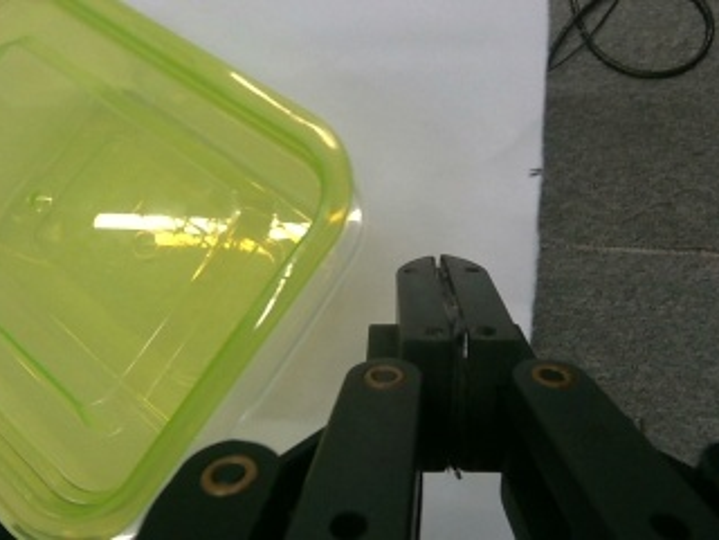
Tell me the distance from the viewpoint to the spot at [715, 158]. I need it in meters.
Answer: 0.753
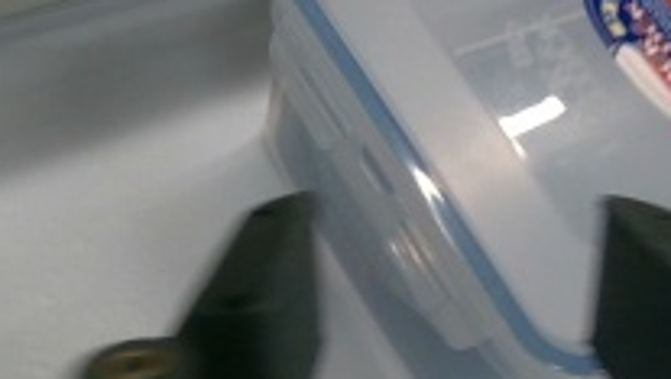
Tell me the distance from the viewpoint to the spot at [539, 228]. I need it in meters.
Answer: 0.142
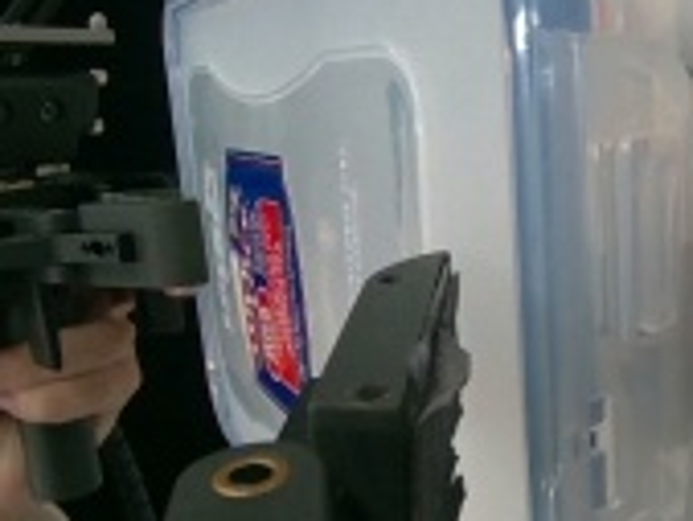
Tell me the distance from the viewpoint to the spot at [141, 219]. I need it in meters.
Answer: 0.251
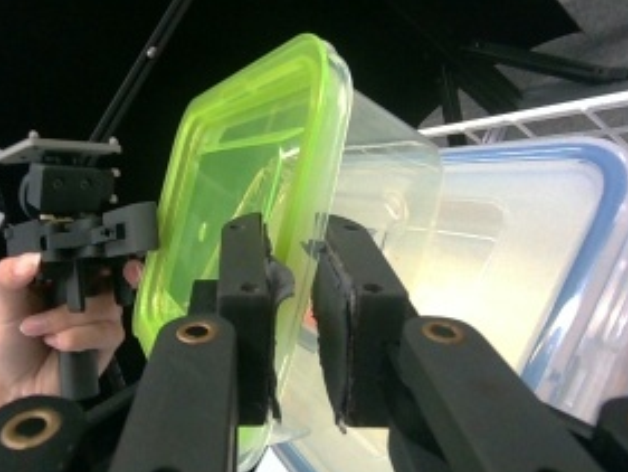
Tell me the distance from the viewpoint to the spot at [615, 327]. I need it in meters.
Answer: 0.121
